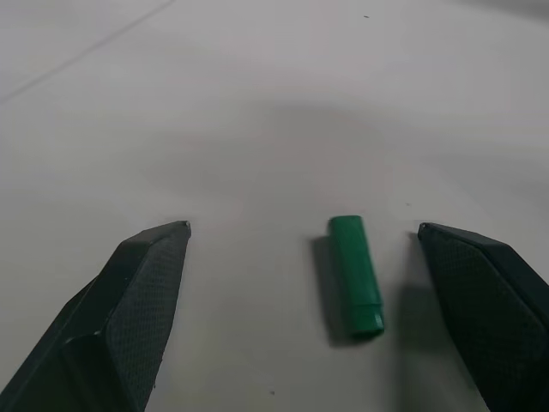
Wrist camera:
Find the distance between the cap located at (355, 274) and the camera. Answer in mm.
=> Depth: 88 mm.
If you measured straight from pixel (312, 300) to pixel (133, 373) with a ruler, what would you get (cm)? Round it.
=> Just about 5 cm.
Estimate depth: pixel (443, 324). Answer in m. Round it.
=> I'd estimate 0.09 m.
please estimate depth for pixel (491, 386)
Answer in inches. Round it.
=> Approximately 3 in.
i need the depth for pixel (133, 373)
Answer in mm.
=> I'd say 64 mm.
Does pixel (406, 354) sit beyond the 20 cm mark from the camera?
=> no
